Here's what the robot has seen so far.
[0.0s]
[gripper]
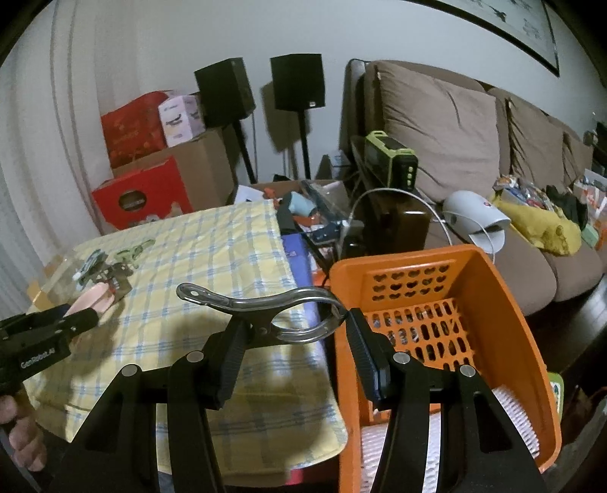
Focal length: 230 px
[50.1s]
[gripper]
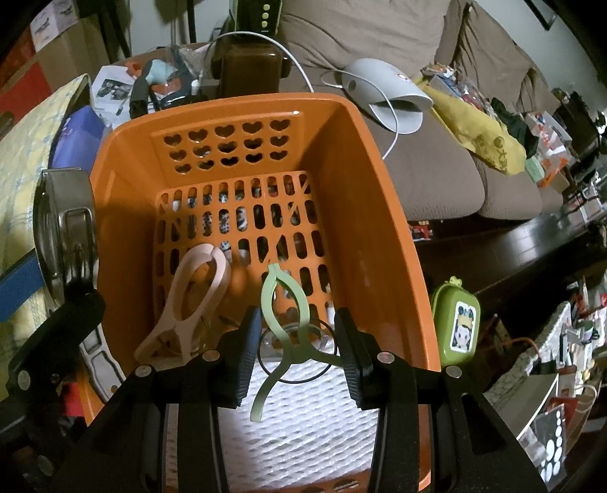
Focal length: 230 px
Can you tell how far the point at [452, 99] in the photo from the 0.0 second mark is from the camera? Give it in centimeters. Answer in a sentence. The point at [452, 99] in the photo from the 0.0 second mark appears at a camera distance of 56.5 centimeters.
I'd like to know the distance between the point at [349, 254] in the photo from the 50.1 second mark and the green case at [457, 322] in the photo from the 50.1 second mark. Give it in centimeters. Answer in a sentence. The 3D distance between the point at [349, 254] in the photo from the 50.1 second mark and the green case at [457, 322] in the photo from the 50.1 second mark comes to 54.5 centimeters.
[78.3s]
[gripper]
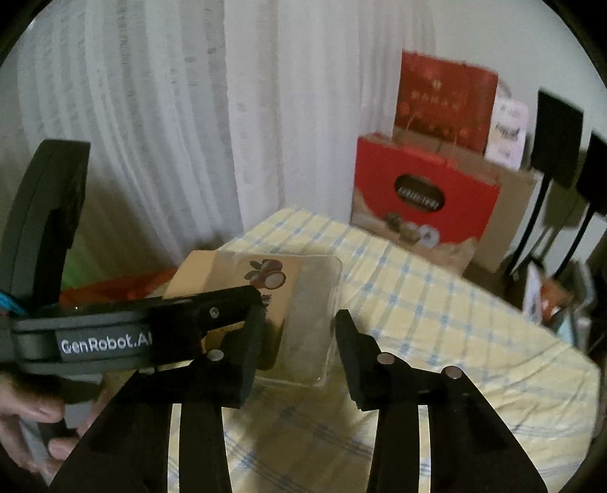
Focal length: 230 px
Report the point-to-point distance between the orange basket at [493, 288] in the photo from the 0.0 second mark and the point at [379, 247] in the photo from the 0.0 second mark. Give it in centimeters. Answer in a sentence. The distance separating the orange basket at [493, 288] in the photo from the 0.0 second mark and the point at [379, 247] in the photo from the 0.0 second mark is roughly 22.8 centimeters.
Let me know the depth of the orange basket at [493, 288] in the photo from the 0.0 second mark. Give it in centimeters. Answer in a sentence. The camera depth at the orange basket at [493, 288] in the photo from the 0.0 second mark is 22.6 centimeters.
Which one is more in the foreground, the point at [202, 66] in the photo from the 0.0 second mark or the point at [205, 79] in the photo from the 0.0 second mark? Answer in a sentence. Comparing the point at [202, 66] in the photo from the 0.0 second mark and the point at [205, 79] in the photo from the 0.0 second mark, the smaller distance from the camera belongs to the point at [205, 79] in the photo from the 0.0 second mark.
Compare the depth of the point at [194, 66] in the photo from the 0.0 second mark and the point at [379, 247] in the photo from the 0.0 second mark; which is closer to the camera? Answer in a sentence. Depth-wise, of the point at [194, 66] in the photo from the 0.0 second mark and the point at [379, 247] in the photo from the 0.0 second mark, the nearer is the point at [379, 247] in the photo from the 0.0 second mark.
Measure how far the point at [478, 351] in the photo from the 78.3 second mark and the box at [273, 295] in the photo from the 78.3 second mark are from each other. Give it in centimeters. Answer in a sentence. The Euclidean distance from the point at [478, 351] in the photo from the 78.3 second mark to the box at [273, 295] in the photo from the 78.3 second mark measures 19.1 centimeters.
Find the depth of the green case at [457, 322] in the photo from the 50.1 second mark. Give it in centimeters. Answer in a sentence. The camera depth at the green case at [457, 322] in the photo from the 50.1 second mark is 51.1 centimeters.
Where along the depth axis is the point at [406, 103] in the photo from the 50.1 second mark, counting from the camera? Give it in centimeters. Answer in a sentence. From the lens, the point at [406, 103] in the photo from the 50.1 second mark is about 41.5 centimeters away.
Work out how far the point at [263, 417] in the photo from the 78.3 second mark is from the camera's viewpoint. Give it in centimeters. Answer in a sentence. The estimated depth of the point at [263, 417] in the photo from the 78.3 second mark from the camera is 13.2 centimeters.
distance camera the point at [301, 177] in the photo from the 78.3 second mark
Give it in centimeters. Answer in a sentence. Measured from the camera, the point at [301, 177] in the photo from the 78.3 second mark is 38.5 centimeters away.
